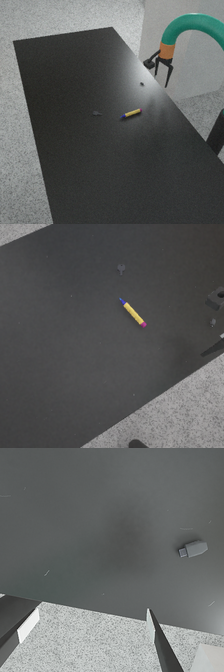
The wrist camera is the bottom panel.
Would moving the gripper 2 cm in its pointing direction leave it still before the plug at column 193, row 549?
yes
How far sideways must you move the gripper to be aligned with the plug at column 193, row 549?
right by 91 mm
